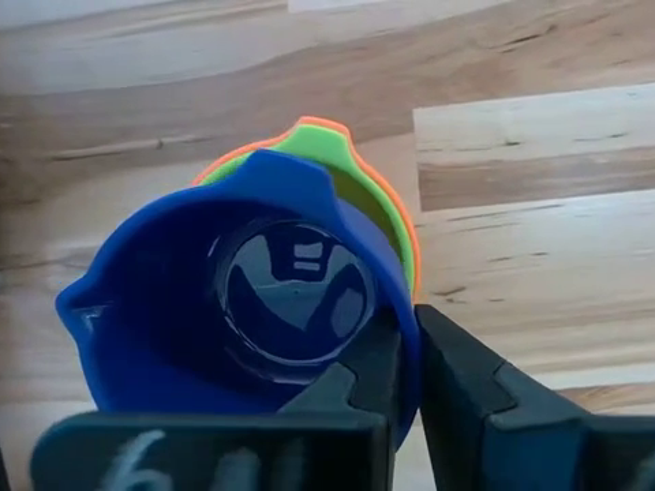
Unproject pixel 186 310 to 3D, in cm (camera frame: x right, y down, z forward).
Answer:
(-3.9, 1.8, 12.6)

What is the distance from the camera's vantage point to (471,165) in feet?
0.61

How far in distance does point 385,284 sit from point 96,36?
0.18 meters

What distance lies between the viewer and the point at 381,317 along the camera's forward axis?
3.81 inches

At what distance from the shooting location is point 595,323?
187 mm

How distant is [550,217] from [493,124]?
0.05m

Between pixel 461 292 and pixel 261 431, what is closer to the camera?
pixel 261 431

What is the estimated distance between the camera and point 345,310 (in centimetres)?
13.0

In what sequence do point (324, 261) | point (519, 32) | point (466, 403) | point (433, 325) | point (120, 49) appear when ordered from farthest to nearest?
point (120, 49)
point (519, 32)
point (324, 261)
point (433, 325)
point (466, 403)

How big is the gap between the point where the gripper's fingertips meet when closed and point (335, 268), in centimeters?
3.1

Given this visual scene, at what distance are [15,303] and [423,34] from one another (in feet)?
0.74

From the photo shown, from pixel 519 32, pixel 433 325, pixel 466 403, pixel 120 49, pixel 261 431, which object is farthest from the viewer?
pixel 120 49

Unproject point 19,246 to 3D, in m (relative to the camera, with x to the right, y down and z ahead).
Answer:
(-0.143, 0.000, 0.220)

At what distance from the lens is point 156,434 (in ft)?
0.12

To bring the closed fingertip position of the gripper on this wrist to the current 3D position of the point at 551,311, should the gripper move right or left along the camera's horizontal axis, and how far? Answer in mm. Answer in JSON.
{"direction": "right", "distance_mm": 80}

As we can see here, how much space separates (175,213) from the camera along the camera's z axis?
0.10 metres

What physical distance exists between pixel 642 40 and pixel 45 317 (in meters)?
0.29

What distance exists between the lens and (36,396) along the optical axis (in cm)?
23.1

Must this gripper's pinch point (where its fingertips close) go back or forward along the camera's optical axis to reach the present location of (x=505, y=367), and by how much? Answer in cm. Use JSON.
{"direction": "back", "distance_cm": 3.8}

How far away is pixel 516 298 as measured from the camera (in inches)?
7.50

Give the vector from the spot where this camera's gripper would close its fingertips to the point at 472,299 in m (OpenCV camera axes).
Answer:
(0.045, 0.004, 0.085)

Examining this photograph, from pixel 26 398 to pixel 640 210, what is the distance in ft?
0.99

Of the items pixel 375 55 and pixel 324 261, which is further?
pixel 375 55

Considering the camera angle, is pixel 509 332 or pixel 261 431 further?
pixel 509 332

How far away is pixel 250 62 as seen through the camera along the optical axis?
0.627 ft

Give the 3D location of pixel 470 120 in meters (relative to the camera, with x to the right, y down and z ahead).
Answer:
(0.061, -0.053, 0.182)
